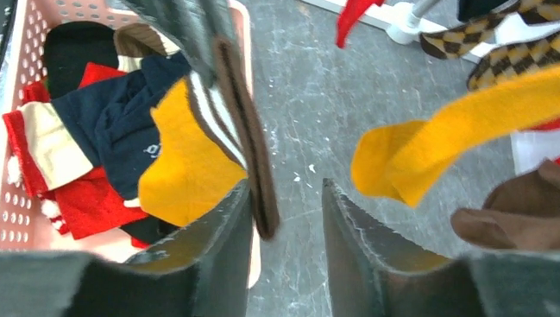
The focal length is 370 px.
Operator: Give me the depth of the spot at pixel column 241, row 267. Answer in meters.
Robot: Around 0.117 m.
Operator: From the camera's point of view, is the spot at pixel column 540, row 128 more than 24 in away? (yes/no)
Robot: No
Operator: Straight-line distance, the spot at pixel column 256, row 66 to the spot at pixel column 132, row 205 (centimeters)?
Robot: Around 23.3 cm.
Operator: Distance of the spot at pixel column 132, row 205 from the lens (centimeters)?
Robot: Around 36.1 cm.
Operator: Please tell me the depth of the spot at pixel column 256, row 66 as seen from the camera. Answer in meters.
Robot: 0.484 m, roughly.
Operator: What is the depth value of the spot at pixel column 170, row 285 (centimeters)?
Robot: I'd estimate 5.2 cm.
